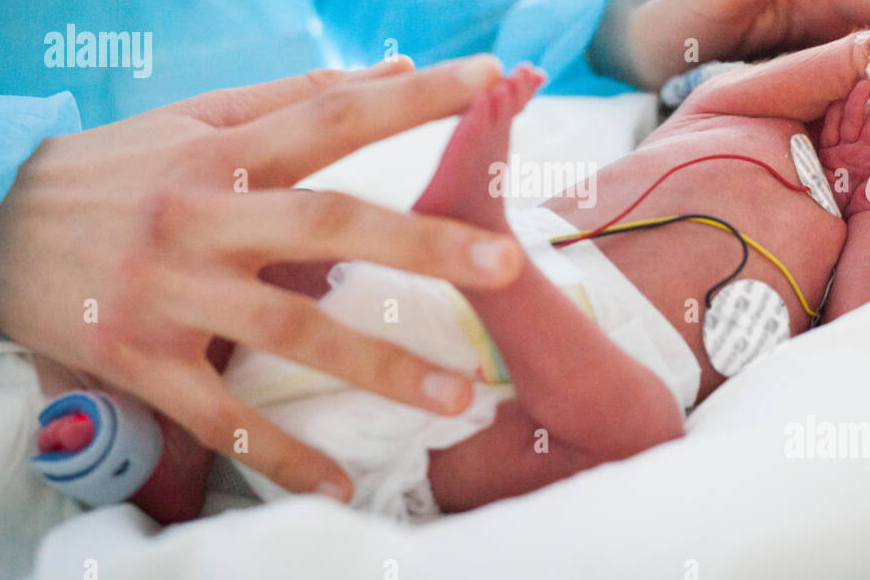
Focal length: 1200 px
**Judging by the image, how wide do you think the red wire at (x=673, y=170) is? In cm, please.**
around 0.2 cm

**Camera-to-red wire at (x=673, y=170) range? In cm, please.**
around 42.9 cm

